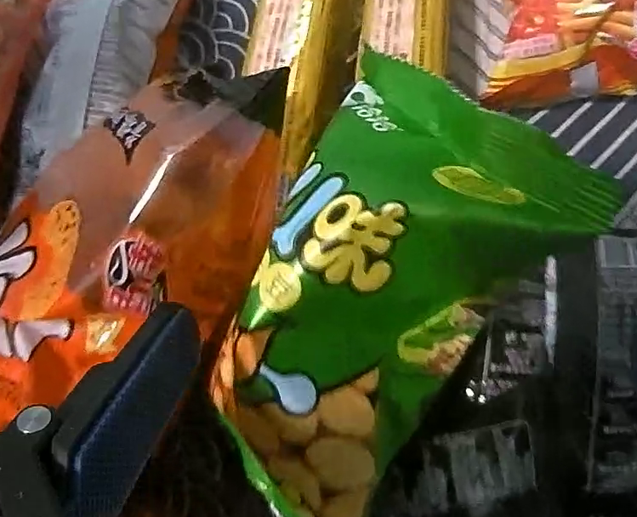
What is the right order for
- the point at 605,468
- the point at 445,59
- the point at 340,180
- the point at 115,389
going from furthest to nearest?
the point at 445,59
the point at 605,468
the point at 340,180
the point at 115,389

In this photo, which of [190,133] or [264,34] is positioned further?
[264,34]

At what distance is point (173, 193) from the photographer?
4.42 inches

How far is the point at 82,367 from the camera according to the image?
12.8 cm

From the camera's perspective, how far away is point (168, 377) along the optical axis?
10.3 centimetres

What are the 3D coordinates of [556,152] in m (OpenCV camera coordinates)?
(0.047, -0.020, 0.095)

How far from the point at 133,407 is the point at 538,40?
0.169 meters

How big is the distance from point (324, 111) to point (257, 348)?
0.101 metres

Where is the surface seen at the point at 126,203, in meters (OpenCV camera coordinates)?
(-0.045, -0.011, 0.116)

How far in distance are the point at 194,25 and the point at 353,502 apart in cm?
21.4

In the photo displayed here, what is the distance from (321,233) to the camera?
104 millimetres

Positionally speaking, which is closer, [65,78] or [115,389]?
[115,389]

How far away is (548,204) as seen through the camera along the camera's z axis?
0.094 metres

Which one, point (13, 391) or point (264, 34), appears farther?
point (264, 34)

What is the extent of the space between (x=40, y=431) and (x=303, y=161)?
12.6 cm

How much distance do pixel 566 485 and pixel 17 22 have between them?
0.895ft

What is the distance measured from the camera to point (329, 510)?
11.9 centimetres

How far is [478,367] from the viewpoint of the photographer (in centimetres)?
15.4

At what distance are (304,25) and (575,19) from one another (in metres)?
0.100

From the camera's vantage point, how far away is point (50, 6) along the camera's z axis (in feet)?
0.646

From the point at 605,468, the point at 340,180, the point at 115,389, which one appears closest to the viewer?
the point at 115,389

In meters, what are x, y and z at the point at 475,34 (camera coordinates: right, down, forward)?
(0.066, -0.095, 0.203)

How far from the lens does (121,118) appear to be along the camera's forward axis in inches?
4.87
